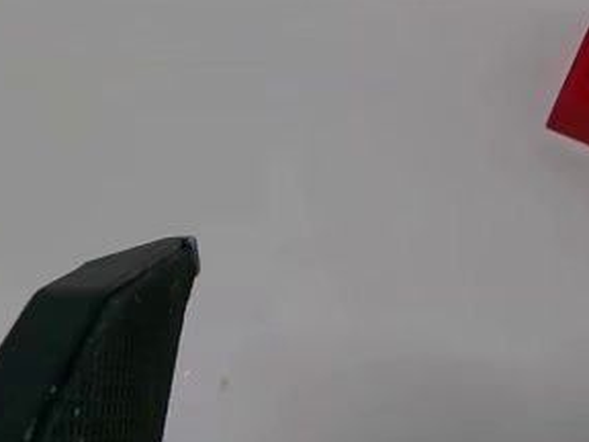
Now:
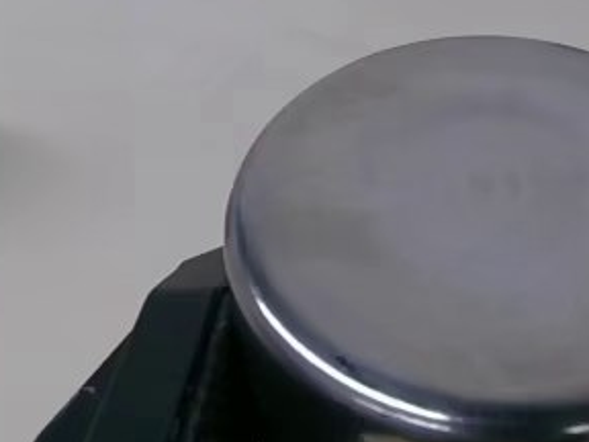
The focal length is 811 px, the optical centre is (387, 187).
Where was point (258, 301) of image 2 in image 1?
moved
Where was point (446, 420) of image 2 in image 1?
moved
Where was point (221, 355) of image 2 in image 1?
on the gripper
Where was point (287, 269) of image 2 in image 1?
moved
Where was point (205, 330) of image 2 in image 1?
on the gripper
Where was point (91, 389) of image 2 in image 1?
on the gripper
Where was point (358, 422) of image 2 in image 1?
on the gripper
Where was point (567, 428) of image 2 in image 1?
on the gripper
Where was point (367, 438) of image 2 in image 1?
on the gripper
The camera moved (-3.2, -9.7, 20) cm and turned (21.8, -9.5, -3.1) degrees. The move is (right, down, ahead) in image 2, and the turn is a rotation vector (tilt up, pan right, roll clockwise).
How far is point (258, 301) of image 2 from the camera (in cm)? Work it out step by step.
In image 1: it moved, so can't triangulate
Depth by eye ≈ 6.6 cm
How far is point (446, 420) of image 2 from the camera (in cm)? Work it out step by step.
In image 1: it moved, so can't triangulate
Depth by eye ≈ 5.9 cm
